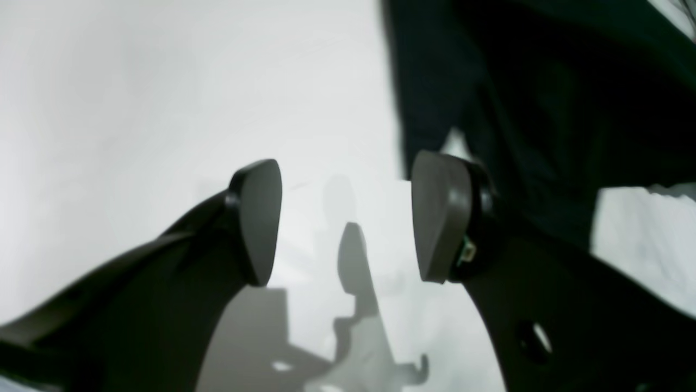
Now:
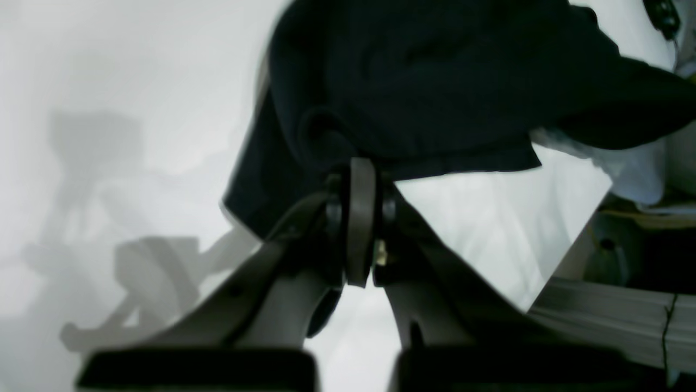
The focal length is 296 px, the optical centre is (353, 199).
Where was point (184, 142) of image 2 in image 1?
[63, 179]
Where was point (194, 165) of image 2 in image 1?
[62, 208]
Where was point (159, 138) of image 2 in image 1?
[37, 169]
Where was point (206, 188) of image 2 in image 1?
[64, 238]
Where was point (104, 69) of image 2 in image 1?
[16, 93]
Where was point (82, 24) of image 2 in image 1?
[15, 50]
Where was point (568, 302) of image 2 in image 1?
out of view
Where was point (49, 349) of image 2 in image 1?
out of view
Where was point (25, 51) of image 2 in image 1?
out of view
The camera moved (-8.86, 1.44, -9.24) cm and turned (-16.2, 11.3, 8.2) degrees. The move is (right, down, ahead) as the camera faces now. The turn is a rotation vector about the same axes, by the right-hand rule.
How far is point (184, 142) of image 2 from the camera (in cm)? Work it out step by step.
Match in image 1: (63, 179)
Lens distortion: small
Corrected for the turn = (63, 179) rotated by (16.2, -11.3, -8.2) degrees = (-108, 135)
Parallax in x = -108 - 184 = -292 px
Pixels from centre = -108 - 353 = -461 px
Depth = (focal length * move right - pixels from centre * move ahead) / parallax = (296 * (-8.86) - (-461) * (-9.24)) / (-292) = (-2622.56 - 4259.64) / (-292) = -6882.2 / (-292) = 23.6 cm
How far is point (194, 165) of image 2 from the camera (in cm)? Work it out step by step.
Match in image 1: (62, 208)
Lens distortion: small
Corrected for the turn = (62, 208) rotated by (16.2, -11.3, -8.2) degrees = (-88, 173)
Parallax in x = -88 - 194 = -282 px
Pixels from centre = -88 - 353 = -441 px
Depth = (focal length * move right - pixels from centre * move ahead) / parallax = (296 * (-8.86) - (-441) * (-9.24)) / (-282) = (-2622.56 - 4074.84) / (-282) = -6697.4 / (-282) = 23.7 cm
